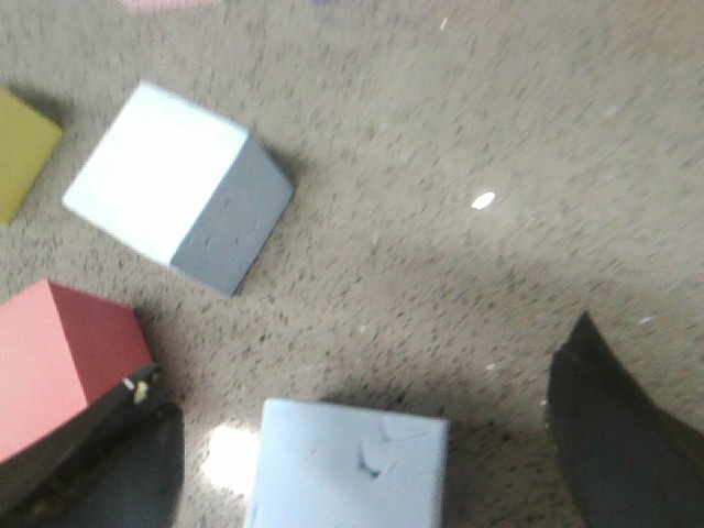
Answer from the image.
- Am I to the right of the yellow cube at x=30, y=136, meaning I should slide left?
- Yep.
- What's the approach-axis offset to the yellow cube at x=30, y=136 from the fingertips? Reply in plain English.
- The yellow cube at x=30, y=136 is 0.194 m ahead.
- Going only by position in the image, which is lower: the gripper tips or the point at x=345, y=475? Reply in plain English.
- In the image, the point at x=345, y=475 appears lower than the gripper tips.
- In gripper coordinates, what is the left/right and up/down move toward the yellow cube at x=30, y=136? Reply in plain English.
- Move the gripper 0.174 m left and 0.026 m up.
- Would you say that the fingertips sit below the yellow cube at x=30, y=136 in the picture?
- Yep.
